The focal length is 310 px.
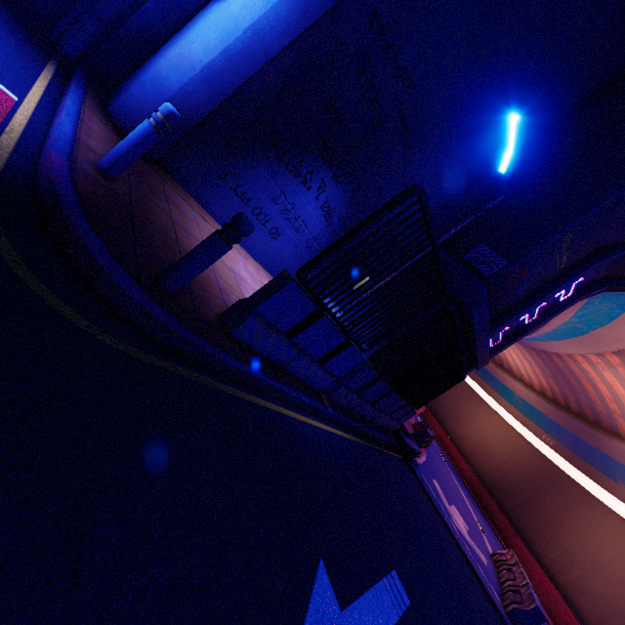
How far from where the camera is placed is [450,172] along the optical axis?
8.94 m

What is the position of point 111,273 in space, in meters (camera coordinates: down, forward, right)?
(-0.31, 2.50, -1.60)

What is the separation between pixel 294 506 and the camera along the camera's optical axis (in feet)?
9.92

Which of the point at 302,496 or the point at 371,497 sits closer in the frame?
the point at 302,496

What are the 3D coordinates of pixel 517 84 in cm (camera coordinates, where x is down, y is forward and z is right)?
(-571, 783, 513)

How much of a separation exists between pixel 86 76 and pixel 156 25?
5.33 ft

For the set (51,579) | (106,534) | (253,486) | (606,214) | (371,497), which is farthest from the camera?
(606,214)

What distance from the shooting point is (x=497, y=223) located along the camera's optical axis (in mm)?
8641

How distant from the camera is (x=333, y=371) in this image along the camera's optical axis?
17.5ft

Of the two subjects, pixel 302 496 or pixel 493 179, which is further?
pixel 493 179

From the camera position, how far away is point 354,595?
9.68 feet

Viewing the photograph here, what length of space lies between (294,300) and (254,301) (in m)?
0.48

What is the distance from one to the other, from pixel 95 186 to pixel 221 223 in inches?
160

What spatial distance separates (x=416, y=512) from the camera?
7.03 metres

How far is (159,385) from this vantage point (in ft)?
8.10

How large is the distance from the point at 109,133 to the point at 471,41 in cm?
737

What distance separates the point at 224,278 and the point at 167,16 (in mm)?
5107

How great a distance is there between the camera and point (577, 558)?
2052 cm

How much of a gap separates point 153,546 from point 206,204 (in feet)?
20.9

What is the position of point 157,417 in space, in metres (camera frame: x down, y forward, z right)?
(0.75, 2.24, -1.11)

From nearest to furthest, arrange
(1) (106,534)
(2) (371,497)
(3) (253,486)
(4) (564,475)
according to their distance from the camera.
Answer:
(1) (106,534), (3) (253,486), (2) (371,497), (4) (564,475)

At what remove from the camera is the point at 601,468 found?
2425 centimetres

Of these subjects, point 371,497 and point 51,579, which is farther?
point 371,497
